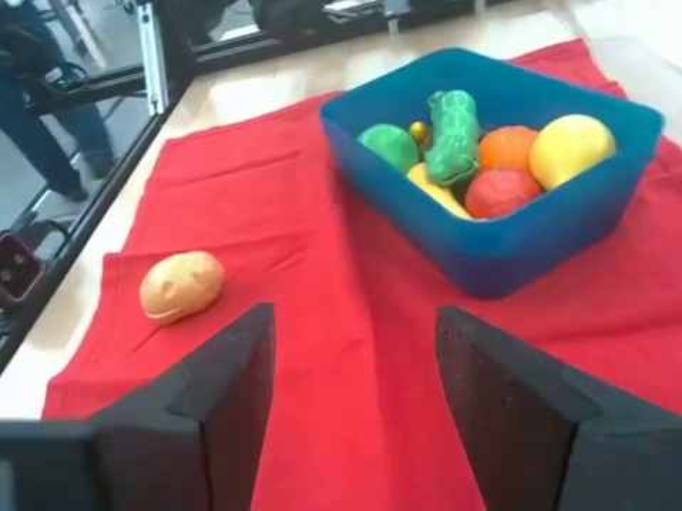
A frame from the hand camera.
Operator: Suppose a pointer is wrongly resting on the yellow lemon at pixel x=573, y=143 instead of the tan potato. To fix it, should it slide left or right in the picture?
A: left
B: right
Robot: A
Operator: Suppose someone rolled the yellow lemon directly at the tan potato. Would it head toward the right or left of the photo?
A: right
B: left
Robot: B
Operator: If a lid made to fit the tan potato were put over the blue tupperware, would it be too small?
A: yes
B: no
Robot: A
Operator: Working up from the photo's lower edge, would the blue tupperware be met sooner than the yellow lemon?
A: no
B: yes
Robot: B
Operator: If a camera held a short fixed distance away must tile images to capture a whole object, which of the blue tupperware or the tan potato would need fewer tiles?
A: the tan potato
B: the blue tupperware
Robot: A
